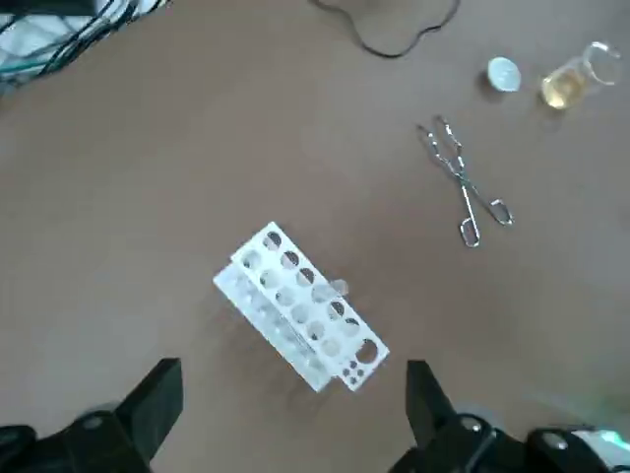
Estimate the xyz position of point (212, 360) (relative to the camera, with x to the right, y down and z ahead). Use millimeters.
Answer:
(-143, 162, 522)

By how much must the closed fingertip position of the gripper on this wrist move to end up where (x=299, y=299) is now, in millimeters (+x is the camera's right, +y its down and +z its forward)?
(-12, 19, 310)

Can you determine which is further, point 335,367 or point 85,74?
point 85,74

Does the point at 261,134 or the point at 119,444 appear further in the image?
the point at 261,134

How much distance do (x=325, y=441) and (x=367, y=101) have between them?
536 millimetres

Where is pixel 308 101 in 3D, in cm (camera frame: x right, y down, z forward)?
(-1.3, -22.8, 61.6)

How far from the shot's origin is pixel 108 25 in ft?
1.834

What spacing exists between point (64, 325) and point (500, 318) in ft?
2.142

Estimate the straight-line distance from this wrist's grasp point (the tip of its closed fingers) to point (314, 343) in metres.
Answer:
0.316

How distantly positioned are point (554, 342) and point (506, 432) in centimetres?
17.7

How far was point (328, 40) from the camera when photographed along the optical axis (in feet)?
2.106

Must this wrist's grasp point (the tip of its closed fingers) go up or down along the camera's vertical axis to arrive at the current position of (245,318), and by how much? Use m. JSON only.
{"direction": "down", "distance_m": 0.058}

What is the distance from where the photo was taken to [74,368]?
1.584 ft

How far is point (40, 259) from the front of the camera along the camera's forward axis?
0.492m

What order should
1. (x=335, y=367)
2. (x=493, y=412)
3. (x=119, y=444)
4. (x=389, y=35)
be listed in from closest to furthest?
1. (x=119, y=444)
2. (x=335, y=367)
3. (x=493, y=412)
4. (x=389, y=35)

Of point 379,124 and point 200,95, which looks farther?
point 379,124

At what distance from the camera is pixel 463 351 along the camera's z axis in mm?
615

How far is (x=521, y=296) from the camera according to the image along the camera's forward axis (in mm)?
657

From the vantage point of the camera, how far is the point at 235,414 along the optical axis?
1.701ft

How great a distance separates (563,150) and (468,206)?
253 mm

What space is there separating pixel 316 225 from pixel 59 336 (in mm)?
374

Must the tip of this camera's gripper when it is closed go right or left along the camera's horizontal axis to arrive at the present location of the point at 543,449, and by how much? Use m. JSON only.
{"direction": "right", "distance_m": 0.060}

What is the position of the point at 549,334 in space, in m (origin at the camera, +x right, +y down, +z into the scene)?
(0.405, 0.161, 0.659)

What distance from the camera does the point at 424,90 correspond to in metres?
0.673

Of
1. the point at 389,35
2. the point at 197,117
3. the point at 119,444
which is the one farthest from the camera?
the point at 389,35

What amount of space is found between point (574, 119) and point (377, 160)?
0.437m

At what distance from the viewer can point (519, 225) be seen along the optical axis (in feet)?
2.223
